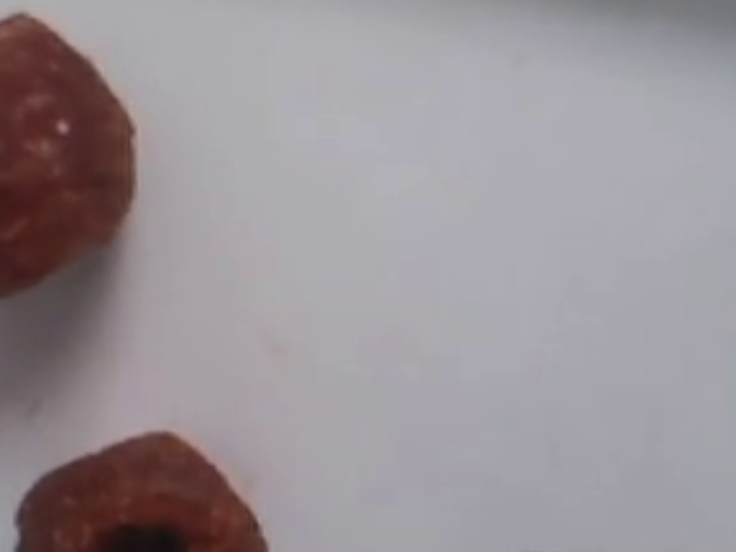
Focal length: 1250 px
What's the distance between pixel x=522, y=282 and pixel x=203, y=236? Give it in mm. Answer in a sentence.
Between pixel x=522, y=282 and pixel x=203, y=236, the distance is 36 mm.
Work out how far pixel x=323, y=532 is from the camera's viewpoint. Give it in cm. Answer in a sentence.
The distance from the camera to pixel x=323, y=532 is 15.1 cm.
